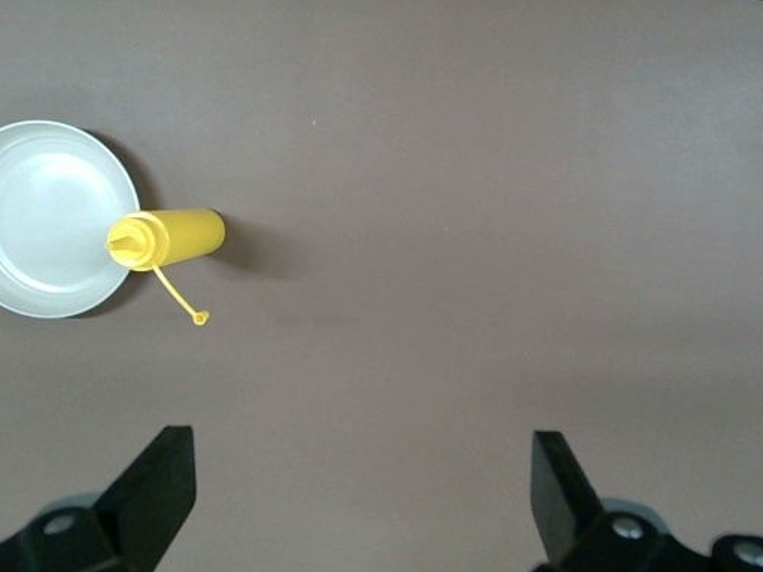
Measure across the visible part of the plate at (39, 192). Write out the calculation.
Actual size ≈ 19.7 cm
Edges: (24, 313), (55, 122)
Size in pixels = sqrt((55 - 24)^2 + (313 - 122)^2) = 193 px
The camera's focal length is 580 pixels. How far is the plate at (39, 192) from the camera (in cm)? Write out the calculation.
Distance = focal length * actual size / size in pixels = 580 * 19.7 / 193 = 59.2 cm
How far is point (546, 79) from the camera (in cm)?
56.7
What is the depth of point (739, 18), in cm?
55.6
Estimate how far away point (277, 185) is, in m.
0.585
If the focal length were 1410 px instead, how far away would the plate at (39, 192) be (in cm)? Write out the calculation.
Distance = focal length * actual size / size in pixels = 1410 * 19.7 / 193 = 143.9 cm
